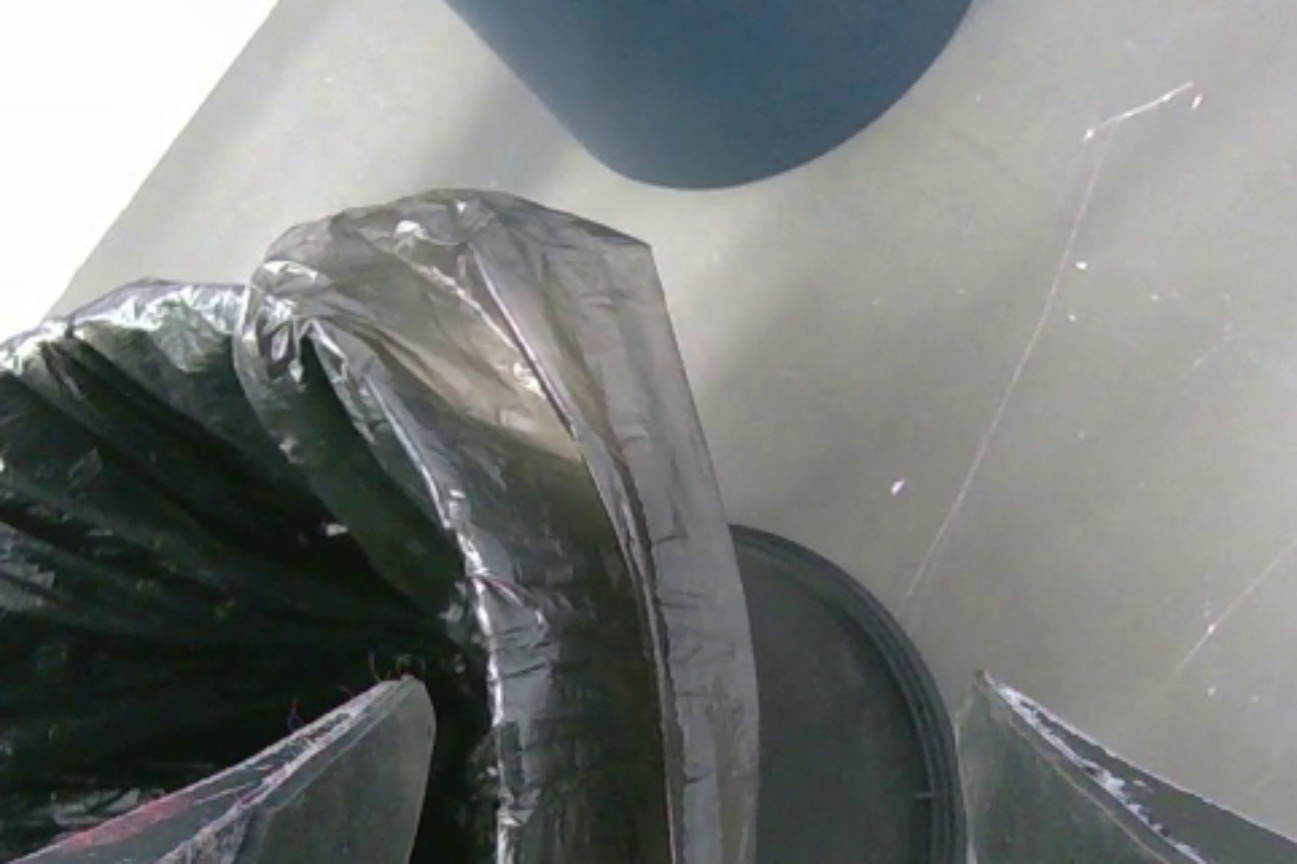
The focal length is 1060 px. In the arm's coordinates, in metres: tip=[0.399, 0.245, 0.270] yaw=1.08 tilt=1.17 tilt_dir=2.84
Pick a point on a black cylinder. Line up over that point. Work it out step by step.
Black cylinder: at (709, 47)
Going straight down, the gripper lands at: (989, 785)
Gap right in the image ≈ -0.071 m
Gap up in the image ≈ 0.267 m
Image right, in the arm's axes = (cos(yaw), sin(yaw)) = (cos(1.08), sin(1.08)) = (0.471, 0.882)
Image up, in the arm's axes = (-sin(yaw), cos(yaw)) = (-0.882, 0.471)
Move = gap right · image right + gap up · image up = -0.071 · (0.471, 0.882) + 0.267 · (-0.882, 0.471) = (-0.269, 0.063) m
Target = tip + move = (0.399, 0.245) + (-0.269, 0.063) = (0.130, 0.308) m
Distance to move = √((-0.269)² + 0.063²) = 0.276 m
Lined up to begin with (within 0.02 m)? 0.276 ≥ 0.02, so no
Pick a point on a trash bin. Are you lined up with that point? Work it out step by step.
Trash bin: at (200, 526)
Going straight down, the gripper lands at: (989, 785)
Gap right in the image ≈ -0.174 m
Gap up in the image ≈ 0.062 m
Image right, in the arm's axes = (cos(yaw), sin(yaw)) = (cos(1.08), sin(1.08)) = (0.471, 0.882)
Image up, in the arm's axes = (-sin(yaw), cos(yaw)) = (-0.882, 0.471)
Move = gap right · image right + gap up · image up = -0.174 · (0.471, 0.882) + 0.062 · (-0.882, 0.471) = (-0.137, -0.124) m
Target = tip + move = (0.399, 0.245) + (-0.137, -0.124) = (0.262, 0.121) m
Distance to move = √((-0.137)² + (-0.124)²) = 0.185 m
Lined up (within 0.02 m)? 0.185 ≥ 0.02, so no
